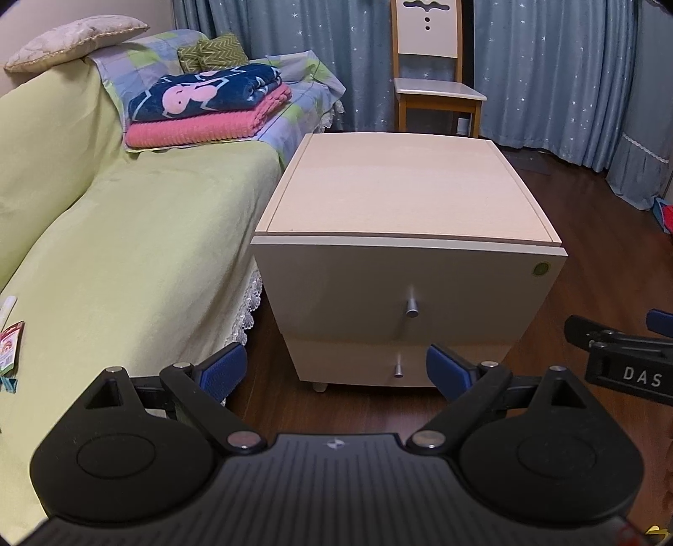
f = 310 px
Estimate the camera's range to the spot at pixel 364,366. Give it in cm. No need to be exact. 56
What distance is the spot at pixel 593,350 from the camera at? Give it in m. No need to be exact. 0.12
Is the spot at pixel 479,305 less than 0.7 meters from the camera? Yes
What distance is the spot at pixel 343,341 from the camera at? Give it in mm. 496
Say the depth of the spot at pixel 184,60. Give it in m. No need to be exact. 0.97
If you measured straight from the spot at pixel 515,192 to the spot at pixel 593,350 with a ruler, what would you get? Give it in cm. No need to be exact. 36
